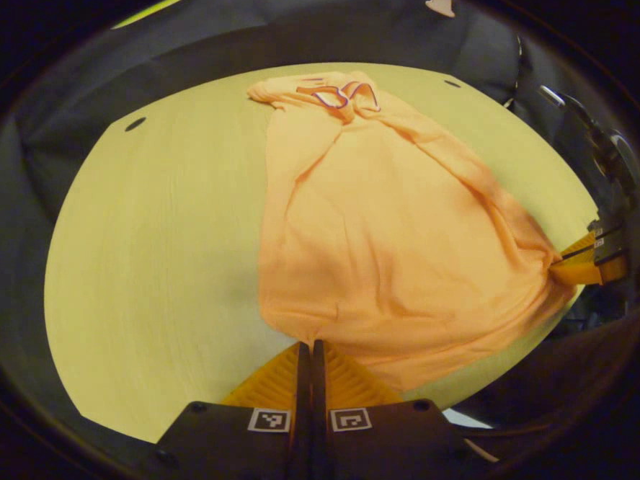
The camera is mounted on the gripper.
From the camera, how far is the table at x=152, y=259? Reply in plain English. Roughly 18.6 centimeters.
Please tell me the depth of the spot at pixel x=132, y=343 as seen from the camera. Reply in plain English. 14.2 centimeters from the camera.
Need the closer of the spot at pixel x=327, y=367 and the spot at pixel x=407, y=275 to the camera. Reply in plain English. The spot at pixel x=327, y=367, by the look of it.
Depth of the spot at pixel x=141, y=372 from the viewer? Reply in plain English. 12.8 centimeters from the camera.
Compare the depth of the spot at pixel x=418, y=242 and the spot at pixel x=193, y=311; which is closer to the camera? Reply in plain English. The spot at pixel x=193, y=311 is closer.
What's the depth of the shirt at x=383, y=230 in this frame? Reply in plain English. Close to 19.3 centimeters.
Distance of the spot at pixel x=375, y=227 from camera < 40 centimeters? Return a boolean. True
